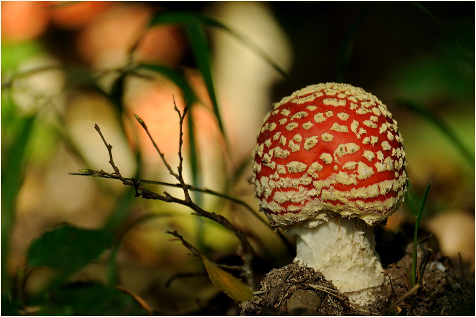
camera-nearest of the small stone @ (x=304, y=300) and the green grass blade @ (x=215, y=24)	small stone
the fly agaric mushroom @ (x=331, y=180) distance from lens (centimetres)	19.8
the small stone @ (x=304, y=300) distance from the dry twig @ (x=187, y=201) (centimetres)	5.5
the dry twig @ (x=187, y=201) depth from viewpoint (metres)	0.201
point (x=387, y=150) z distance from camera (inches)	7.9
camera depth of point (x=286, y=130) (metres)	0.206
